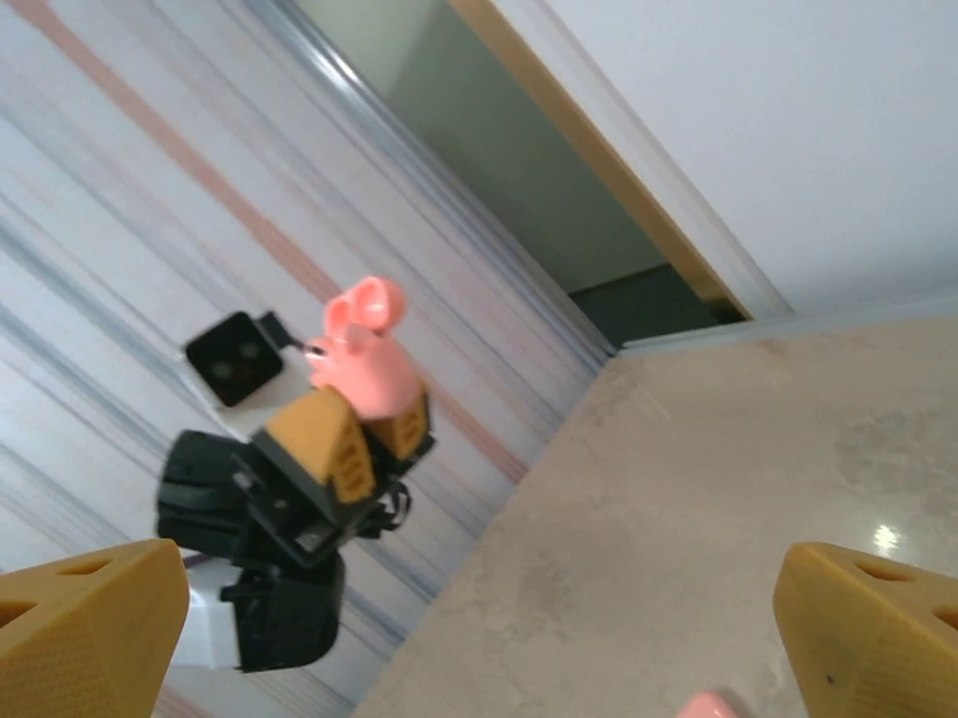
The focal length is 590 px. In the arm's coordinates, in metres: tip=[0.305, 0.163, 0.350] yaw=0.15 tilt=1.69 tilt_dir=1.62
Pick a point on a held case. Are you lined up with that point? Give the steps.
Held case: pixel (367, 361)
Where the gripper would land if it went straight down: below the image
Error right in the image ≈ -0.037 m
Error up in the image ≈ 0.132 m
Image right, in the arm's axes = (cos(yaw), sin(yaw)) = (cos(0.15), sin(0.15)) = (0.989, 0.149)
Image up, in the arm's axes = (-sin(yaw), cos(yaw)) = (-0.149, 0.989)
Move = error right × image right + error up × image up = -0.037 × (0.989, 0.149) + 0.132 × (-0.149, 0.989) = (-0.056, 0.125) m
Goal = tip + move = (0.305, 0.163) + (-0.056, 0.125) = (0.249, 0.288) m
Length of the move = √((-0.056)² + 0.125²) = 0.137 m
Lined up (within 0.02 m)? 0.137 ≥ 0.02, so no
